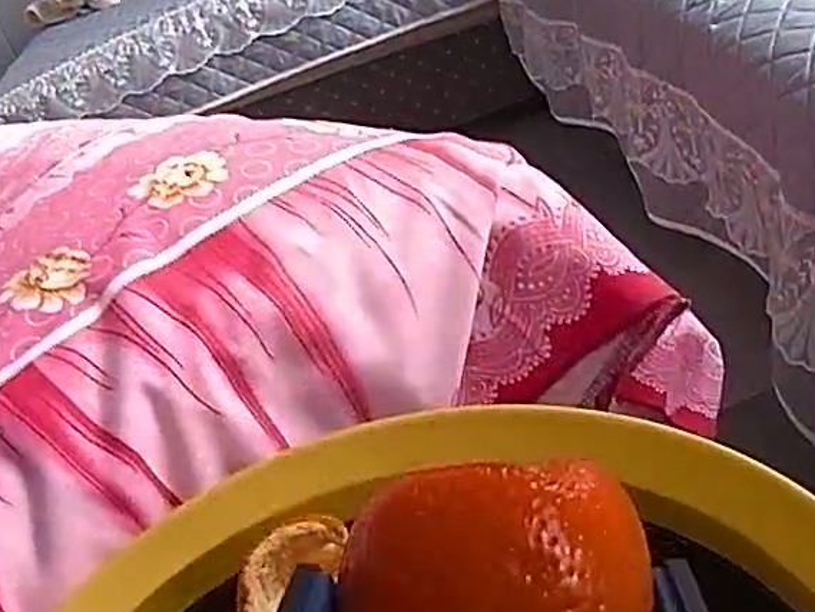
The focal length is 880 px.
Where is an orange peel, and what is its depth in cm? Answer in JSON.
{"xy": [499, 601], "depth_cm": 10.5}
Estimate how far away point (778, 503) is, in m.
0.208
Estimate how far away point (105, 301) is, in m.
0.319
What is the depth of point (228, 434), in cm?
30.8
